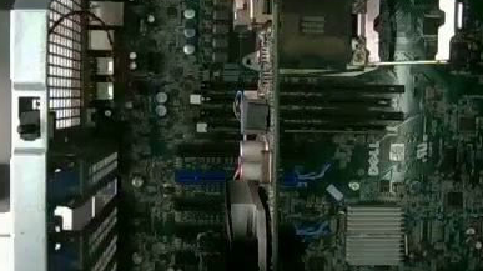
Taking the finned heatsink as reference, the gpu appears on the left side in the photo.
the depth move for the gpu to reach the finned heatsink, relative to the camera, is farther
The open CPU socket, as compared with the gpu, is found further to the right in the image.
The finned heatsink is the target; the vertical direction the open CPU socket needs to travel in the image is down.
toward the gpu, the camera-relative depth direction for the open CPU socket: closer
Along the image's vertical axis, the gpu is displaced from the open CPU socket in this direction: down.
